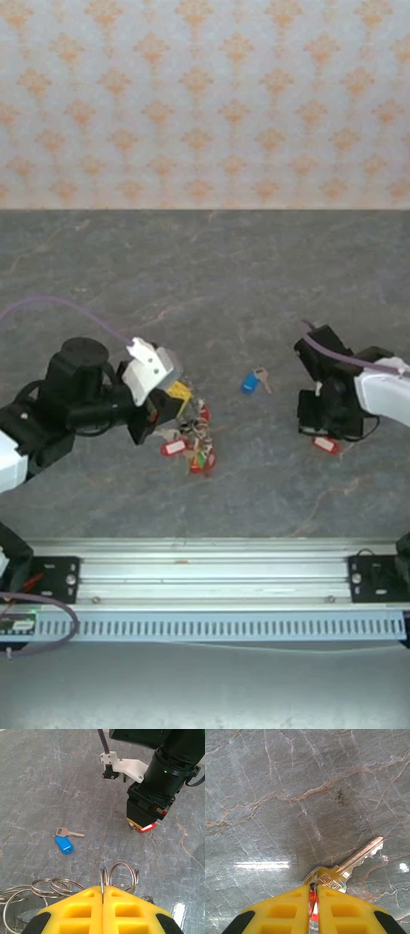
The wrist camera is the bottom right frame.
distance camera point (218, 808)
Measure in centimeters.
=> 9.4
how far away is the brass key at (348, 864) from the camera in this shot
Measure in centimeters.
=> 9.5
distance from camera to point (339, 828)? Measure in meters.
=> 0.089
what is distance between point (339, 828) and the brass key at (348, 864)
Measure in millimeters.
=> 22
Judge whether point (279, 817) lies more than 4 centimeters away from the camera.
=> yes
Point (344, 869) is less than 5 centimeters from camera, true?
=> no
